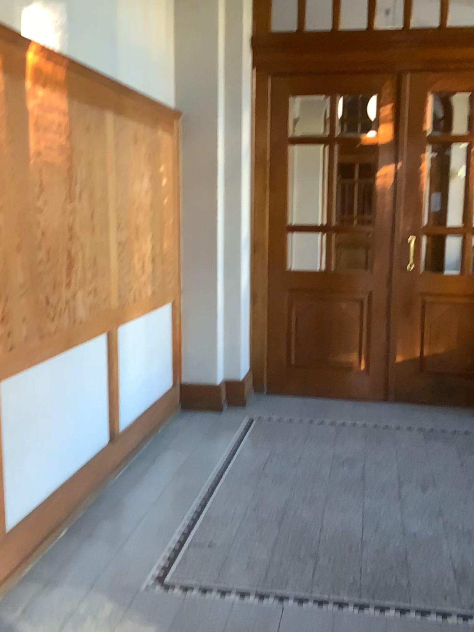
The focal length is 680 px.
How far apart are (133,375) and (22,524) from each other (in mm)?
1505

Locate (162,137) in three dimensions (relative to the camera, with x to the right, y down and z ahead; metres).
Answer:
(-0.52, -1.24, 4.67)

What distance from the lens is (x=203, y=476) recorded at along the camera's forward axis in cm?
402

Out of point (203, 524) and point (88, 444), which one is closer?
point (203, 524)

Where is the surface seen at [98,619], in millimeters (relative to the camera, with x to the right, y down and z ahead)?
(-527, 1156, 2620)

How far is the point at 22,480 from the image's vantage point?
297 cm

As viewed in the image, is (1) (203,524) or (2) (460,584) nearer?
(2) (460,584)

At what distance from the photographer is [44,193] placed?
299cm

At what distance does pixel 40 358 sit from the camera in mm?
3060

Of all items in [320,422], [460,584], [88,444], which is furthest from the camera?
[320,422]

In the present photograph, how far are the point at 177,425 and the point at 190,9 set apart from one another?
302 centimetres

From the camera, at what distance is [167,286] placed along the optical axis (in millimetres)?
4954

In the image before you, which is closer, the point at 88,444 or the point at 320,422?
the point at 88,444

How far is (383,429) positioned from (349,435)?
0.30 meters

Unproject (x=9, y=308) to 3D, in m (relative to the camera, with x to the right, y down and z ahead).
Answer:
(-0.91, -0.03, 2.75)

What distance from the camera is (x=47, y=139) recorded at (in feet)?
9.83

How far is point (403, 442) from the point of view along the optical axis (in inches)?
179

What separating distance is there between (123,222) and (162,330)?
1.11m

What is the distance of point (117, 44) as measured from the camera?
3853 mm

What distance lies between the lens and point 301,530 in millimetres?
3341

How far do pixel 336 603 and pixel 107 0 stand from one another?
3.23 m

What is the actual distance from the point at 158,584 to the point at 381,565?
3.20ft

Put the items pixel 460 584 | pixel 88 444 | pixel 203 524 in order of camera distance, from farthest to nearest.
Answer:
pixel 88 444, pixel 203 524, pixel 460 584
